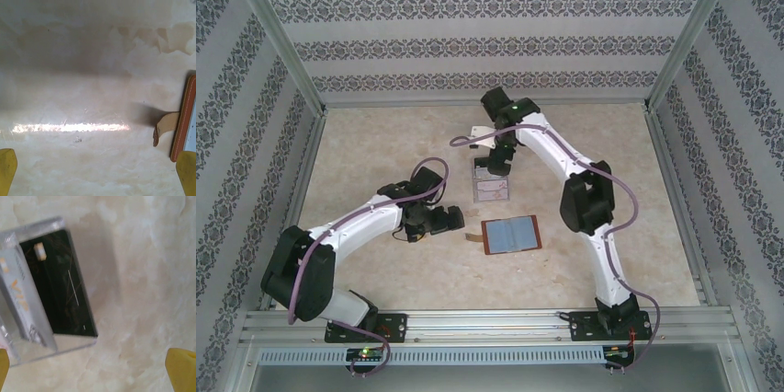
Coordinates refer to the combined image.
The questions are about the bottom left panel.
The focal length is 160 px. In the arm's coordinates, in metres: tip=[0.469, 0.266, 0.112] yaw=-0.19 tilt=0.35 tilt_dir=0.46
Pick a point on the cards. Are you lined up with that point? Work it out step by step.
Cards: pixel (17, 291)
Where the gripper would land: (72, 325)
Offset right in the picture ≈ -0.041 m
Offset up in the picture ≈ 0.030 m
Picture right, in the arm's axes = (cos(yaw), sin(yaw)) = (cos(-0.19), sin(-0.19)) = (0.982, -0.189)
Picture up, in the arm's axes = (-sin(yaw), cos(yaw)) = (0.189, 0.982)
Move = offset right × picture right + offset up × picture up = -0.041 × (0.982, -0.189) + 0.030 × (0.189, 0.982) = (-0.035, 0.037) m
Goal = tip + move = (0.469, 0.266) + (-0.035, 0.037) = (0.434, 0.303) m
Distance to move = √((-0.035)² + 0.037²) = 0.051 m
Lined up (within 0.02 m)? 0.051 ≥ 0.02, so no
